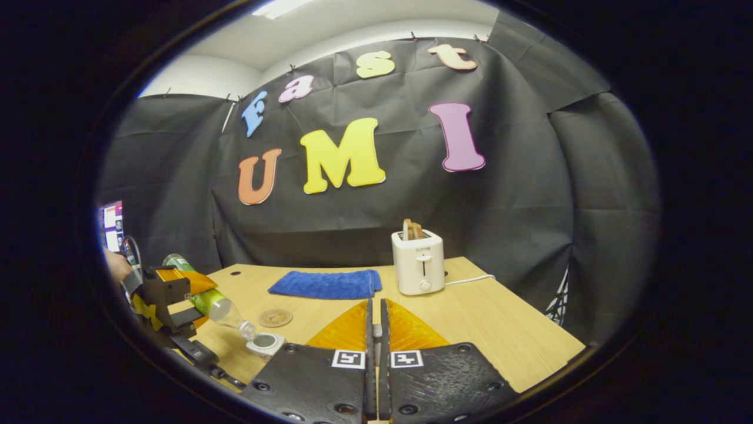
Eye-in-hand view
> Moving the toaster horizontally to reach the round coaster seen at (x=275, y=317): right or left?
Left
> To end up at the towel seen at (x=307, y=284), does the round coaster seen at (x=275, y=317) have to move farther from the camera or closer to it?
Farther
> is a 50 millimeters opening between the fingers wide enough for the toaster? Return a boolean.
False
